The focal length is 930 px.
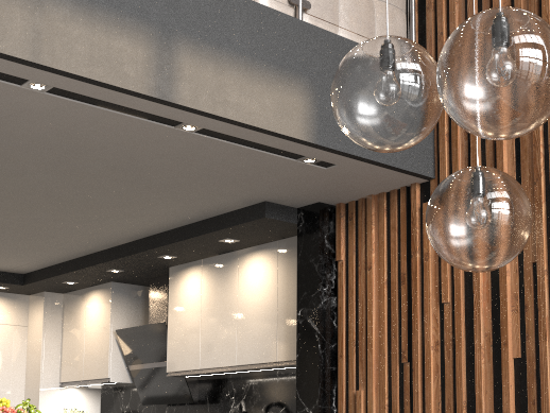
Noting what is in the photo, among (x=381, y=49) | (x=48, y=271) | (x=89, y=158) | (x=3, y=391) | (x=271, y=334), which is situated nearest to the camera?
(x=381, y=49)

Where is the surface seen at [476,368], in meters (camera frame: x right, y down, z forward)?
(1.01, 0.81, 4.58)

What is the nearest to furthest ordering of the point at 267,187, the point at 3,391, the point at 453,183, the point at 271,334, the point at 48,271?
the point at 453,183 → the point at 267,187 → the point at 271,334 → the point at 48,271 → the point at 3,391

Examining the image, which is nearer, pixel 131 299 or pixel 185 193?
pixel 185 193

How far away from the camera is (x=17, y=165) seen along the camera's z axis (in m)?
4.93

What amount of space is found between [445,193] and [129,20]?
7.45 feet

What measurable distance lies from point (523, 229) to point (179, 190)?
3525 millimetres

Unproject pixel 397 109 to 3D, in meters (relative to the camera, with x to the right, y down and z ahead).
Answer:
(0.24, -0.19, 1.87)

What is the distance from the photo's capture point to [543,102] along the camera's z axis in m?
1.66

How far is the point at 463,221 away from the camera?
6.54ft

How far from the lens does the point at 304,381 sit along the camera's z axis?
5.39 metres

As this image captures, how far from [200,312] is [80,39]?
3236 mm

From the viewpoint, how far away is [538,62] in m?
1.63

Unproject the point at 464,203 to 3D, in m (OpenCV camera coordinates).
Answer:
(0.41, -0.01, 2.00)

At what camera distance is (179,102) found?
405cm

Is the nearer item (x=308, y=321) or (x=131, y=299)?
(x=308, y=321)

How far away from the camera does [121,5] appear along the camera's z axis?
395cm

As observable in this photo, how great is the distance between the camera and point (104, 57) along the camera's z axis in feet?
12.6

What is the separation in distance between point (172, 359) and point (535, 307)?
3.24 meters

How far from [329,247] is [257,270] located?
0.85 meters

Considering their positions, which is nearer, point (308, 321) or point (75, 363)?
point (308, 321)

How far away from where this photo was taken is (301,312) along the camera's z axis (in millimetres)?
5520

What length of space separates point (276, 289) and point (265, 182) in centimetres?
112
